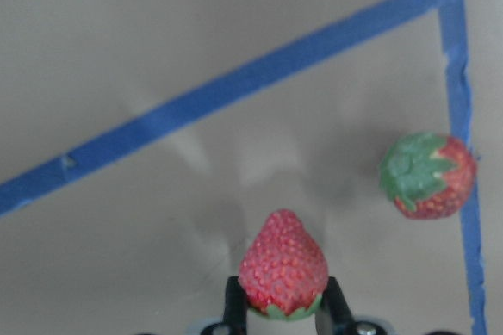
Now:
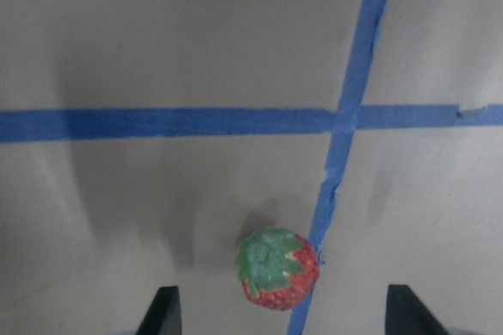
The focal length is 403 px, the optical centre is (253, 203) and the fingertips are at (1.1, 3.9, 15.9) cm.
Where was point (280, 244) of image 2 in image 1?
[420, 147]
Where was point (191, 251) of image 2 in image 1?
[331, 193]
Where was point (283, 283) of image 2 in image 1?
[437, 185]
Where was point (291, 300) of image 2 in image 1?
[454, 202]
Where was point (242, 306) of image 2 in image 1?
[403, 230]
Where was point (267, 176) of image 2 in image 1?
[381, 88]
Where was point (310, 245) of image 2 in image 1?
[456, 140]
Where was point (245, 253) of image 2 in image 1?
[387, 171]
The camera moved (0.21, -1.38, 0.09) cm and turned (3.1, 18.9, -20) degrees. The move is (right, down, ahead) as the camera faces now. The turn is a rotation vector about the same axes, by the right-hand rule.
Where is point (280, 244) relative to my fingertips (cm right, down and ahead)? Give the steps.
Match in image 1: (420, 147)
Lens distortion: small
Corrected for the turn = (420, 147) rotated by (-3.1, -18.9, 20) degrees = (285, 206)
Disparity in y = 206 − 244 = -38 px
Pixels from centre = 206 − 203 = 3 px
Depth = (focal length × move down − pixels from centre × move ahead) / disparity = (403 × (-1.38) − 3 × 0.09) / (-38) = (-556.14 − 0.27) / (-38) = -556.41 / (-38) = 14.6 cm
Right of the camera = (x − centre x) × depth / focal length = (280 − 253) × 14.6 / 403 = 1.0 cm
Down from the camera = (y − centre y) × depth / focal length = (244 − 203) × 14.6 / 403 = 1.5 cm
From the fingertips = (right, down, depth) − fingertips = (1.0, 1.5, 14.6) − (1.1, 3.9, 15.9) = (-0.1, -2.4, -1.3) cm
If I closed now, would that point be between the fingertips? no
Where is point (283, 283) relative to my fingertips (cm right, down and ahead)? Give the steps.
Match in image 1: (437, 185)
Lens distortion: small
Corrected for the turn = (437, 185) rotated by (-3.1, -18.9, 20) degrees = (287, 244)
Disparity in y = 244 − 283 = -39 px
Pixels from centre = 244 − 203 = 41 px
Depth = (focal length × move down − pixels from centre × move ahead) / disparity = (403 × (-1.38) − 41 × 0.09) / (-39) = (-556.14 − 3.69) / (-39) = -559.83 / (-39) = 14.4 cm
Right of the camera = (x − centre x) × depth / focal length = (283 − 253) × 14.4 / 403 = 1.1 cm
Down from the camera = (y − centre y) × depth / focal length = (283 − 203) × 14.4 / 403 = 2.9 cm
From the fingertips = (right, down, depth) − fingertips = (1.1, 2.9, 14.4) − (1.1, 3.9, 15.9) = (0.0, -1.0, -1.5) cm
If I closed now, would that point be between the fingertips? maybe
